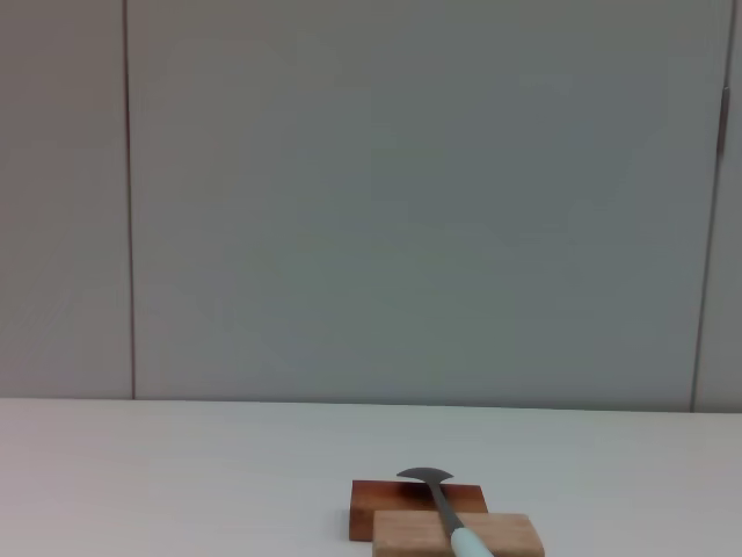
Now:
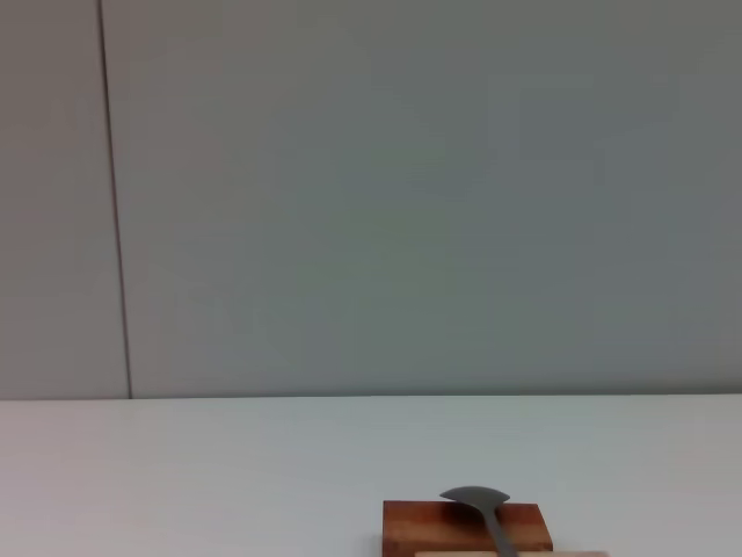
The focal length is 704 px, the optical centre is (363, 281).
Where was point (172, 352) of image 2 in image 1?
[174, 358]
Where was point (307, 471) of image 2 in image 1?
[290, 461]
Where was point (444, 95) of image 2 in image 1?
[421, 142]
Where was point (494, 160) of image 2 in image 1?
[463, 200]
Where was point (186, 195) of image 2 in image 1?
[193, 220]
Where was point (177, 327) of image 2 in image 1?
[180, 336]
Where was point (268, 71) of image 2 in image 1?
[270, 116]
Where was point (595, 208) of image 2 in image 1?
[550, 244]
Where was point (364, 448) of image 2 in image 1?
[340, 445]
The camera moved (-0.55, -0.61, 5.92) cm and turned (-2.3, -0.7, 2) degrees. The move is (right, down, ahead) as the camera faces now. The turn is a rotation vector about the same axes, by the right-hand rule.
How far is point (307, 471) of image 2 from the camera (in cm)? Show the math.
Match in image 1: (290, 461)
Lens distortion: small
Without the rotation = (290, 461) rotated by (2.3, 0.7, -2) degrees = (305, 433)
Disparity in y = 433 - 471 = -38 px
Pixels from centre = 433 - 281 = 152 px
Depth = (focal length · move down - pixels from centre · move ahead) / disparity = (704 · (-0.61) - 152 · 5.92) / (-38) = (-429.44 - 899.84) / (-38) = -1329.28 / (-38) = 35.0 cm
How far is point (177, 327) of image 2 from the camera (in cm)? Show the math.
Match in image 1: (180, 336)
Lens distortion: small
Without the rotation = (180, 336) rotated by (2.3, 0.7, -2) degrees = (191, 314)
Disparity in x = 191 - 177 = 14 px
Pixels from centre = 191 - 363 = -172 px
Depth = (focal length · move right - pixels from centre · move ahead) / disparity = (704 · (-0.55) - (-172) · 5.92) / 14 = (-387.2 - (-1018.24)) / 14 = 631.04 / 14 = 45.1 cm
